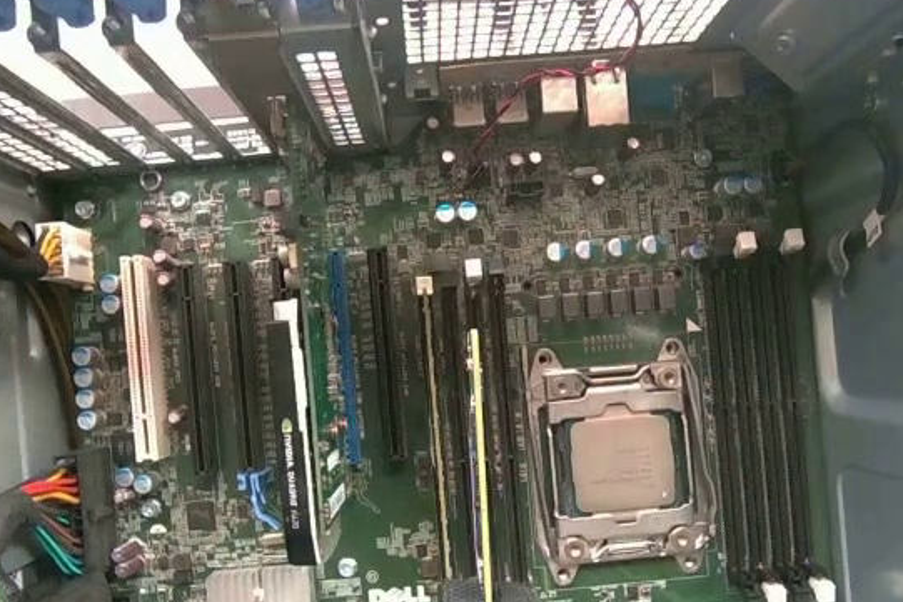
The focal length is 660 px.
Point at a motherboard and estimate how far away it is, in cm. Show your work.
Pixel: (554, 324)
Opposite edges: (110, 450), (814, 398)
Size in pixels = √((814 - 110)² + (450 - 398)²) = 706 px
Physical size ≈ 30.5 cm
Distance = focal length · physical size / size in pixels = 660 · 30.5 / 706 = 28.5 cm
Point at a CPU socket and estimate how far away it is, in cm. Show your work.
Pixel: (621, 481)
Opposite edges: (610, 367), (629, 559)
Size in pixels = √((629 - 610)² + (559 - 367)²) = 193 px
Physical size ≈ 8.3 cm
Distance = focal length · physical size / size in pixels = 660 · 8.3 / 193 = 28.4 cm
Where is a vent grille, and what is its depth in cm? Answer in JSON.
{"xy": [488, 7], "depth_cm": 21.2}
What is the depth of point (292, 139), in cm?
21.8
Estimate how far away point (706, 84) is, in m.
0.271
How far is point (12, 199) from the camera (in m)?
0.262
